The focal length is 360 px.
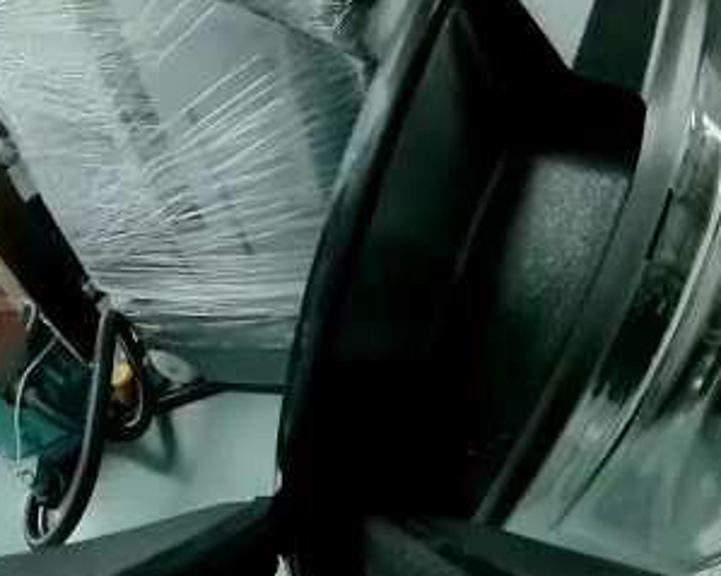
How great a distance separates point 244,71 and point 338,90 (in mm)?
113

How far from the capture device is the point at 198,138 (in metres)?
0.432

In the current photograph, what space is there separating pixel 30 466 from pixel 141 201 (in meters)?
0.678

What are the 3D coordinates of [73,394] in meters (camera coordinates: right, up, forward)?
(-0.685, -0.244, 0.692)

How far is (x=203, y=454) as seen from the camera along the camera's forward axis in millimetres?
684

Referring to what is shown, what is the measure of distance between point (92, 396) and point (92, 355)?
60.4 cm

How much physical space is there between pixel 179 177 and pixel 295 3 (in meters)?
0.267

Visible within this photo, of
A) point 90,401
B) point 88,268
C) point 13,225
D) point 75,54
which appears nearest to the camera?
point 75,54

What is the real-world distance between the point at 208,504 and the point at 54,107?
74.1cm

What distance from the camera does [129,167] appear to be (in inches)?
17.98

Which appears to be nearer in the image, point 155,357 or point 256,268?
point 256,268

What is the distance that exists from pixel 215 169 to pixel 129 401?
2.074 ft

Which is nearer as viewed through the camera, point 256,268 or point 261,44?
point 261,44

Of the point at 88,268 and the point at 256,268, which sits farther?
the point at 88,268

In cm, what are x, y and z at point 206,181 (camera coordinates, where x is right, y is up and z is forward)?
(-20.8, 14.9, 46.7)

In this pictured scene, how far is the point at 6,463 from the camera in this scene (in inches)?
22.07

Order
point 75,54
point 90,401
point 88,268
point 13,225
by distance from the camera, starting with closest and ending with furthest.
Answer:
point 75,54
point 90,401
point 88,268
point 13,225

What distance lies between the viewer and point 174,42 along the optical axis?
1.189 ft

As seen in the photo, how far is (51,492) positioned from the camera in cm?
59.0

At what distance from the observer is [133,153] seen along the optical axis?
44.3 cm

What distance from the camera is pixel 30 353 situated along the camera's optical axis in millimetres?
576

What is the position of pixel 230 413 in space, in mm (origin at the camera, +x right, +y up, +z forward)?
(-295, -284, 761)

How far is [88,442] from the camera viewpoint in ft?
1.557
